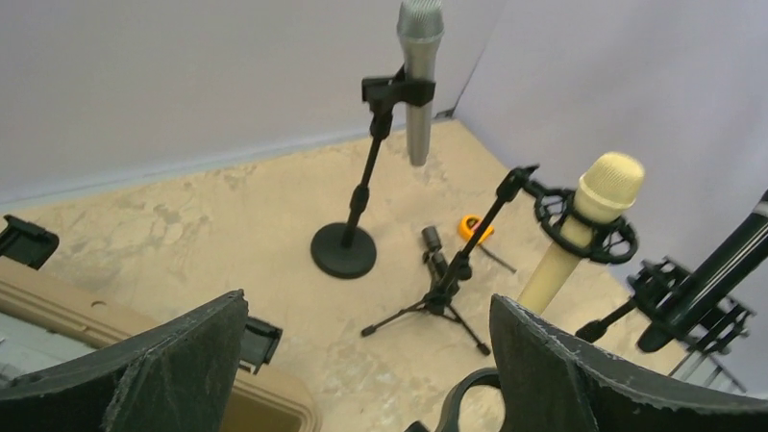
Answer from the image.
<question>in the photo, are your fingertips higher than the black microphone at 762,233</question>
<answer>no</answer>
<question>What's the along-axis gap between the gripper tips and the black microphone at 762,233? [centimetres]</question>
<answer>around 16.1 centimetres</answer>
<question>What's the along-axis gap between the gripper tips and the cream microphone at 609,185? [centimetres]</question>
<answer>around 18.5 centimetres</answer>
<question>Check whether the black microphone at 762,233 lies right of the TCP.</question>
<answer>yes</answer>
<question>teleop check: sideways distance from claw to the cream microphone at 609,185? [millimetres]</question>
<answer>right by 197 millimetres</answer>
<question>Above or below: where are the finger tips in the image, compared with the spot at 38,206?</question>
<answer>below</answer>
